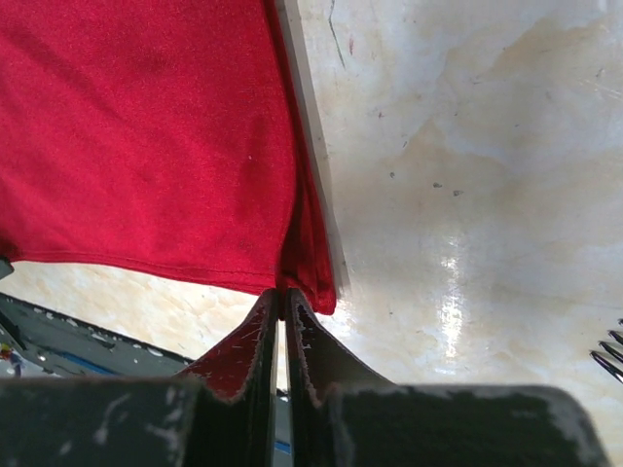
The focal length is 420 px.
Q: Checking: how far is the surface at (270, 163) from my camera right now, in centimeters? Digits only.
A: 13.5
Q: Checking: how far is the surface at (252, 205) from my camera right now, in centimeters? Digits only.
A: 14.9
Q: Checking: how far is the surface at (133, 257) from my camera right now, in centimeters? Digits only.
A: 20.8
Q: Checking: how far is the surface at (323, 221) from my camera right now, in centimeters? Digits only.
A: 14.4
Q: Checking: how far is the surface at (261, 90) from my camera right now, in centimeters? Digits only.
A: 12.1
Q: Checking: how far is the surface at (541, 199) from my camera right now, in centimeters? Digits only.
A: 10.8
